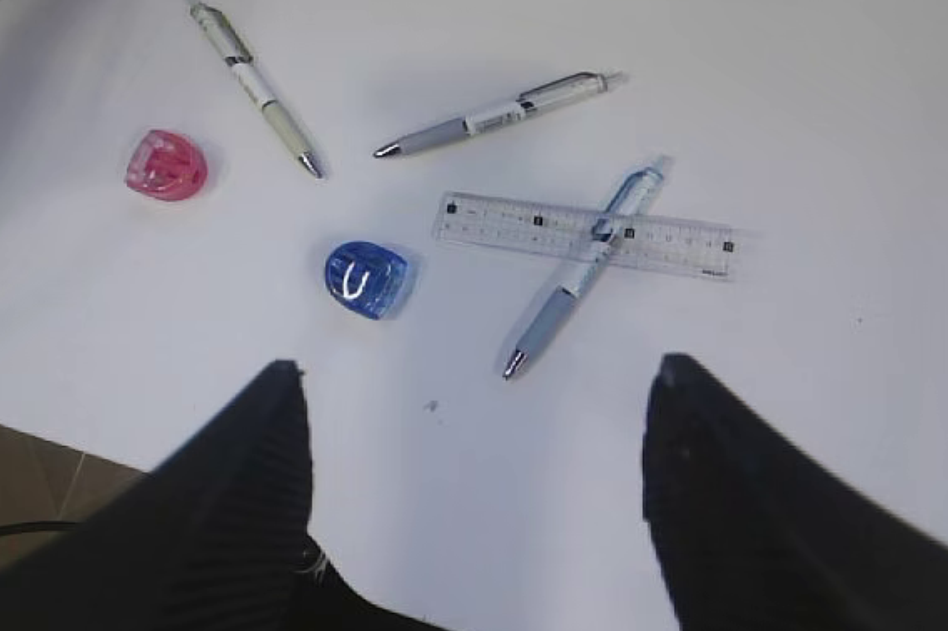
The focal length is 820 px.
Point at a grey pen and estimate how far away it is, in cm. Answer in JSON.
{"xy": [573, 89], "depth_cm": 46.4}
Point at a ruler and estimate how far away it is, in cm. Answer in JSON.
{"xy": [681, 247], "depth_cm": 43.4}
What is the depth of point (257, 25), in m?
0.503
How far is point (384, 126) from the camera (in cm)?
47.5
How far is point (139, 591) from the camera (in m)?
0.065
